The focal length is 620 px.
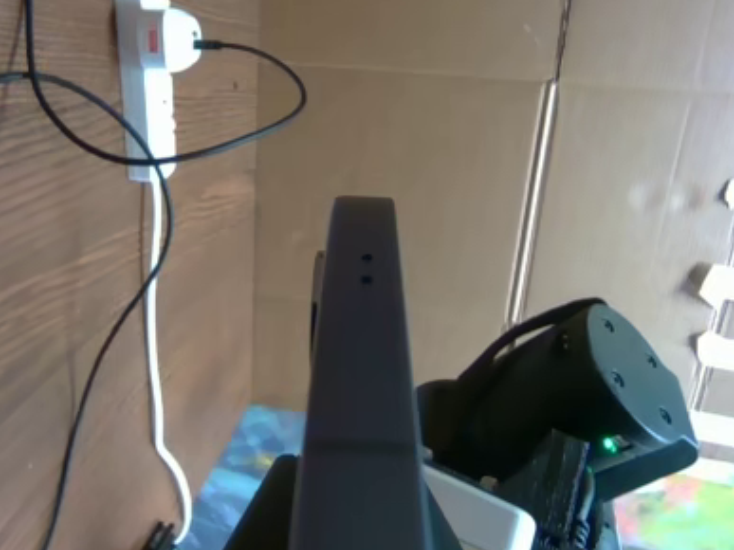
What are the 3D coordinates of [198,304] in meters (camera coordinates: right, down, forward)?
(-0.214, 0.037, 0.768)

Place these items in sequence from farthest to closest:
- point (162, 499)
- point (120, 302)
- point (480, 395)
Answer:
point (162, 499)
point (120, 302)
point (480, 395)

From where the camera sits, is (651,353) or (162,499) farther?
(162,499)

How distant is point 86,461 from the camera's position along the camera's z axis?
20.66 inches

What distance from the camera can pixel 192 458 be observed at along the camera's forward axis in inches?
31.85

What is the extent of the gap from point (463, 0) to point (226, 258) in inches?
19.71

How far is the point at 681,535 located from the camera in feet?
3.595

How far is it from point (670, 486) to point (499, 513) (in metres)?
1.076

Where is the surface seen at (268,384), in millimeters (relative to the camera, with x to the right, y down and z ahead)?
(-177, 194, 1092)

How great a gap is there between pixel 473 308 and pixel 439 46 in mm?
409

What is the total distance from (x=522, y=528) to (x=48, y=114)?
412mm

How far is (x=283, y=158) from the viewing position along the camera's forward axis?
0.975 m

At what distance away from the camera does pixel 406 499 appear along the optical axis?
0.222 ft

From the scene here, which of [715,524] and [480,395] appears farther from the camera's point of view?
[715,524]

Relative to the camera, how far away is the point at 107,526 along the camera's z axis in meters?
0.579

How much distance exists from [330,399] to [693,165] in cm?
98.1

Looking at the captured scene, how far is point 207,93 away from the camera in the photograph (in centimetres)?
73.3

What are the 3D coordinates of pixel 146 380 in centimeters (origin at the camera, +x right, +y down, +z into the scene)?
(-23.3, 11.1, 63.7)

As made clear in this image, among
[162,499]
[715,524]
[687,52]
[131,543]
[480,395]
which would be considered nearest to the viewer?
[480,395]

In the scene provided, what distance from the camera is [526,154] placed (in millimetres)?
940

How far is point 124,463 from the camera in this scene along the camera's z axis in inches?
23.78

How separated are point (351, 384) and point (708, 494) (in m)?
1.191
